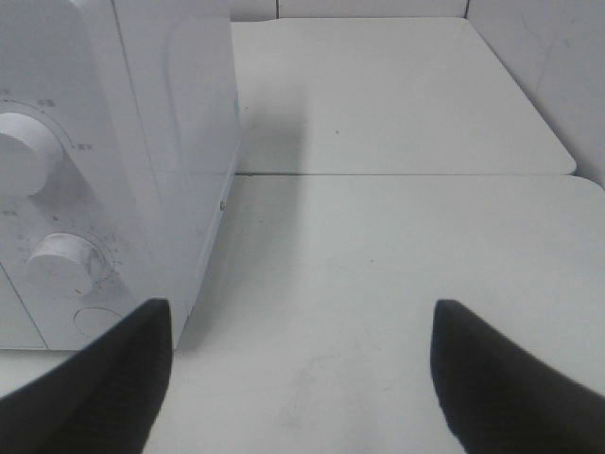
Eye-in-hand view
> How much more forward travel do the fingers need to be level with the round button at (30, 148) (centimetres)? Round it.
11
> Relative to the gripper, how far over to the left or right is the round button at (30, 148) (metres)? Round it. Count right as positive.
-0.12
